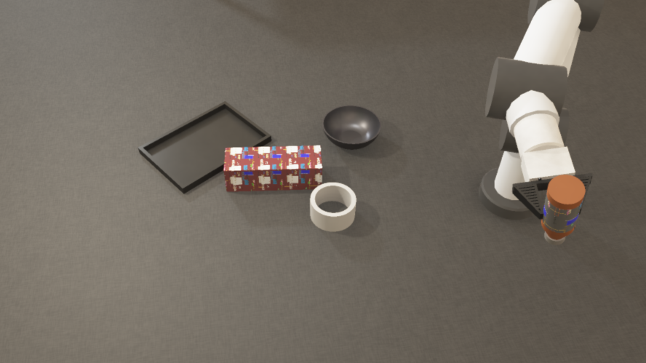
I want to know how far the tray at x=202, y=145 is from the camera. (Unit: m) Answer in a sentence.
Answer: The z-distance from the camera to the tray at x=202, y=145 is 1.41 m.
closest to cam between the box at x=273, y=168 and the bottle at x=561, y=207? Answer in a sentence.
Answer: Of the two, the box at x=273, y=168 and the bottle at x=561, y=207, the one nearest the camera is the bottle.
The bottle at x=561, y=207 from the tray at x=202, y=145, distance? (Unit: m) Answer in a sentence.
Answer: The 3D distance between the bottle at x=561, y=207 and the tray at x=202, y=145 comes to 0.86 m.
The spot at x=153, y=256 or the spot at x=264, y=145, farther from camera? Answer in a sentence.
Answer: Of the spot at x=153, y=256 and the spot at x=264, y=145, the one farther from the camera is the spot at x=264, y=145.
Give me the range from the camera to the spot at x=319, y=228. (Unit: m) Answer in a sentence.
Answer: The estimated depth of the spot at x=319, y=228 from the camera is 1.24 m.
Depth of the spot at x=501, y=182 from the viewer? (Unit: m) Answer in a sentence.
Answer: Looking through the camera, the spot at x=501, y=182 is about 1.25 m away.
